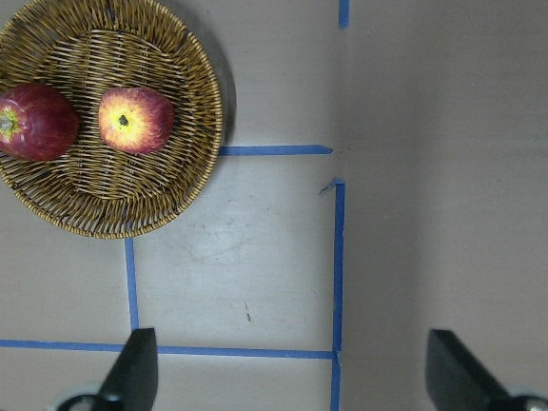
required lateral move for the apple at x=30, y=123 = left
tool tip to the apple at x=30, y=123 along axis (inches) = 10.3
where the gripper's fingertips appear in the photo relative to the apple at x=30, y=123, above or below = below
